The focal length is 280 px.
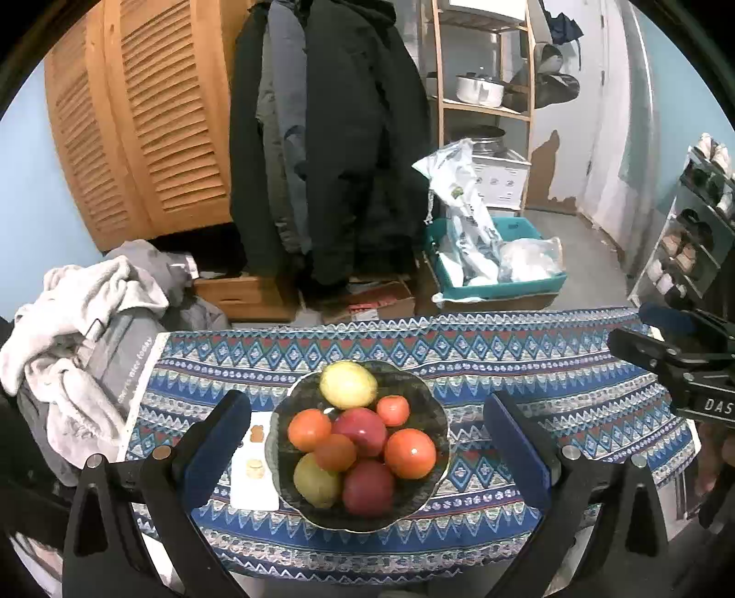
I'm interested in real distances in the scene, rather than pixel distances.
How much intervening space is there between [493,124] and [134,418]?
135.8cm

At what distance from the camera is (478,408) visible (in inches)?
14.53

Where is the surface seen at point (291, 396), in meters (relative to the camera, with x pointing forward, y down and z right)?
(0.385, 0.124, -0.108)

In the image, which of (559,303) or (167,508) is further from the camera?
(559,303)

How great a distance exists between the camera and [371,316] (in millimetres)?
818

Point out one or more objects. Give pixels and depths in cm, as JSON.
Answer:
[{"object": "green fruit", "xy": [316, 481], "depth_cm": 28.5}, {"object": "blue patterned tablecloth", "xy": [573, 391], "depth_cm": 38.6}, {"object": "dark bowl", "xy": [426, 395], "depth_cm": 36.1}, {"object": "wooden shelf", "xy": [482, 109], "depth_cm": 59.7}, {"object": "yellow-green pear", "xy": [348, 384], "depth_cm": 36.3}]

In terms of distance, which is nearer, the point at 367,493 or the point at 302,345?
the point at 367,493

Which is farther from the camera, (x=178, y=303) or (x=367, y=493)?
(x=178, y=303)

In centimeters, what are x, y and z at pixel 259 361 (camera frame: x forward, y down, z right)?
(46.1, 8.9, -18.5)

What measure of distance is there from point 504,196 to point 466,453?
74.5 centimetres

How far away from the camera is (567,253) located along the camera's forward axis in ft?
4.099

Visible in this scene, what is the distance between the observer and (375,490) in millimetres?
269

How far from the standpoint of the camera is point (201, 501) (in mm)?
63

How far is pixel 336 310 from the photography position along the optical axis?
2.979 ft

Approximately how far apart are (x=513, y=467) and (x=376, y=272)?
0.893 m

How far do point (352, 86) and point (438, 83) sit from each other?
311 millimetres

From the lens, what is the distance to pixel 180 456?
0.210 feet

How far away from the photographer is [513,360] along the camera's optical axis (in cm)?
43.4
